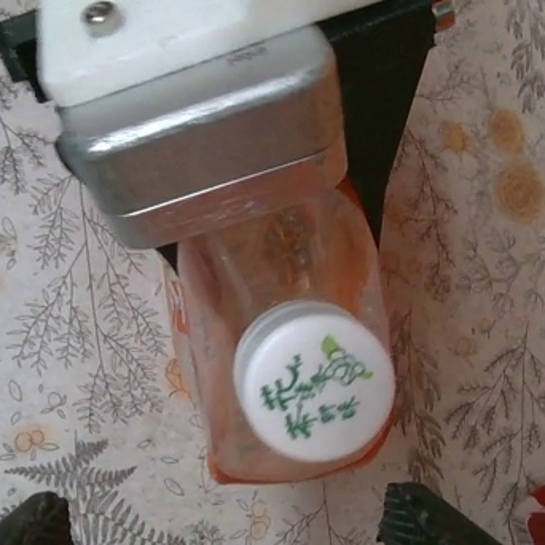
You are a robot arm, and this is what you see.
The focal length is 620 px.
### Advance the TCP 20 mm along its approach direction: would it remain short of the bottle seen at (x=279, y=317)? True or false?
true

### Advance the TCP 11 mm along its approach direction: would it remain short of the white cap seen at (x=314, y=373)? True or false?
true

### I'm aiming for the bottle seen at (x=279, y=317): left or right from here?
right

